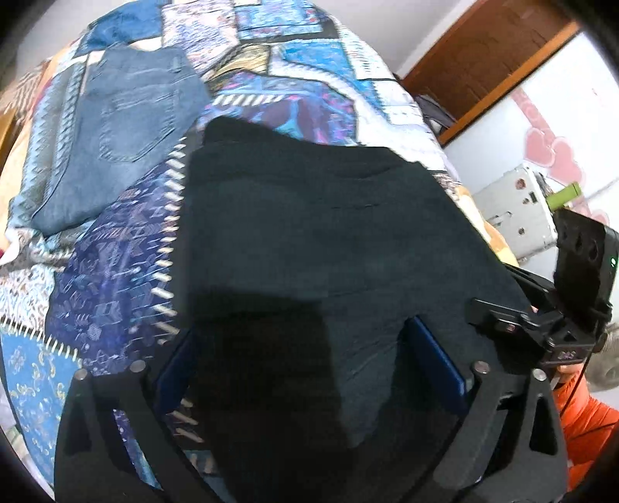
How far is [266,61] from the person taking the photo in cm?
21.1

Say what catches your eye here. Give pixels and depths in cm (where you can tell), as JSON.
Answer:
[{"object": "patterned bedspread", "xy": [116, 279], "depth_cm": 12.3}, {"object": "grey metal box", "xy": [514, 209]}, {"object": "wardrobe", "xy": [483, 50]}]

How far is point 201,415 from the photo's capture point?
0.267ft

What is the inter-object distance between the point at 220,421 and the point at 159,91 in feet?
1.228

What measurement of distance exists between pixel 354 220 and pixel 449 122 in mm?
1974

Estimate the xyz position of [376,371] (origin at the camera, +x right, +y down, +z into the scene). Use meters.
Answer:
(0.032, 0.059, 0.102)

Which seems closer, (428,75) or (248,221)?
(248,221)

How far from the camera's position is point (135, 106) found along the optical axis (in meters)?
0.209

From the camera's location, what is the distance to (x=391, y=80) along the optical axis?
394 millimetres

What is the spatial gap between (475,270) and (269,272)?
0.144 meters

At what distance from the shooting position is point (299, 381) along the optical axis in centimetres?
9.6

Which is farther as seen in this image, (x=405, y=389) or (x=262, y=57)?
(x=262, y=57)

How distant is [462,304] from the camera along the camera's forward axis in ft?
0.427

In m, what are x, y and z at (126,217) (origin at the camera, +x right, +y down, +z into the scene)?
(-0.142, -0.025, 0.143)

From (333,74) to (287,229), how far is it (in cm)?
27.6

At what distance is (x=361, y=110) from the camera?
28.5 cm

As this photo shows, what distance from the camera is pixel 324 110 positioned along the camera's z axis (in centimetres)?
23.4

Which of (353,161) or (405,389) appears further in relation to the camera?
(353,161)
